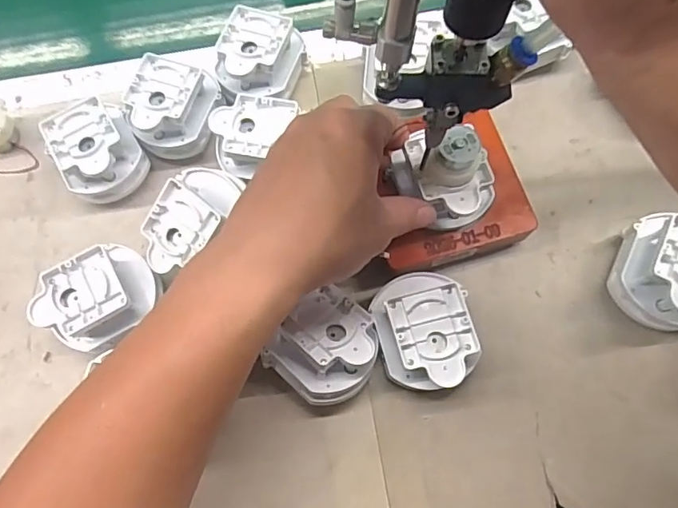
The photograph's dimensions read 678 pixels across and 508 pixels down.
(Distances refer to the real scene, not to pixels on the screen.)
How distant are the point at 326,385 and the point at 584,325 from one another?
0.177 m

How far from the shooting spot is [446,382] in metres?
0.286

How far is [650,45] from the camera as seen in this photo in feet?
0.469

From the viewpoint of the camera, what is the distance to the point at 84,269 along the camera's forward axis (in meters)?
0.303

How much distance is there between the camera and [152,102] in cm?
34.0

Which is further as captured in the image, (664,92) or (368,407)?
(368,407)

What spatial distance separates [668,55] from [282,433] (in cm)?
27.4

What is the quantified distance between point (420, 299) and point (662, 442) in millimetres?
174

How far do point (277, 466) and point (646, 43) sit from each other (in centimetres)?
28.3

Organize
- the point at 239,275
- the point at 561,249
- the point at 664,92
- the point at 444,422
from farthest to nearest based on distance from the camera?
the point at 561,249
the point at 444,422
the point at 239,275
the point at 664,92

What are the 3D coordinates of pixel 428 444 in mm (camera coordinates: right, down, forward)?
(55, 118, 319)

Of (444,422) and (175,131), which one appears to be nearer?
(444,422)

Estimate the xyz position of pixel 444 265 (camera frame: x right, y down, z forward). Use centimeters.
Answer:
(6.9, 0.8, 34.5)

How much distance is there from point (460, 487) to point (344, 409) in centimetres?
8.4

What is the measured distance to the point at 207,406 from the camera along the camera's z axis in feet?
0.685

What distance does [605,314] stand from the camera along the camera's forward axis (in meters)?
0.346

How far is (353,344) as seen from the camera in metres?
0.286

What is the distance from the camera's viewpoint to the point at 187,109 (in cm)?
33.8

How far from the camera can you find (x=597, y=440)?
32.2 cm

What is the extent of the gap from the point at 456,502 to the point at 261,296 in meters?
0.195

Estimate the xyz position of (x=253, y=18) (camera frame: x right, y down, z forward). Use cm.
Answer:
(-6.1, -16.7, 35.9)

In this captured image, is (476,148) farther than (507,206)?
No

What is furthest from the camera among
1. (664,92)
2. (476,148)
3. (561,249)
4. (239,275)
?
(561,249)
